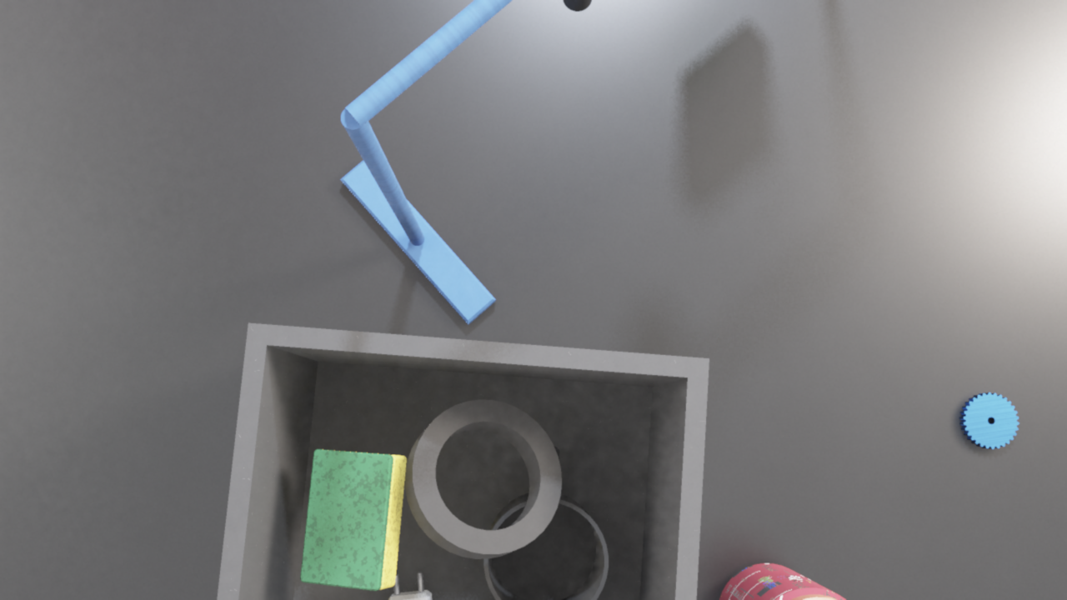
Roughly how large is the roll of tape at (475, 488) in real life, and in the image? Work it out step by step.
Physical size ≈ 11.1 cm
Endpoints: (428, 536), (538, 425)
Apparent size = √((538 - 428)² + (536 - 425)²) = 156 px
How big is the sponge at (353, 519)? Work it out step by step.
Physical size ≈ 8.9 cm
Endpoints: (346, 587), (360, 452)
Apparent size = √((360 - 346)² + (587 - 452)²) = 136 px
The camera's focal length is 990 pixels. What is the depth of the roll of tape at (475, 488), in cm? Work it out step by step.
Distance = focal length × physical size / apparent size = 990 × 11.1 / 156 = 70.4 cm
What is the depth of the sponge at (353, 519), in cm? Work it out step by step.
Distance = focal length × physical size / apparent size = 990 × 8.9 / 136 = 64.8 cm
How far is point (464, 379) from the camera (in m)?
0.804
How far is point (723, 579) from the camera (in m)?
0.790
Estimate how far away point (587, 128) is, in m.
0.835
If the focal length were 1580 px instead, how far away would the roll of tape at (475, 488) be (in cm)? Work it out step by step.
Distance = focal length × physical size / apparent size = 1580 × 11.1 / 156 = 112.4 cm
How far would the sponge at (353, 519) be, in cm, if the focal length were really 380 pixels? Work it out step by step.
Distance = focal length × physical size / apparent size = 380 × 8.9 / 136 = 24.9 cm
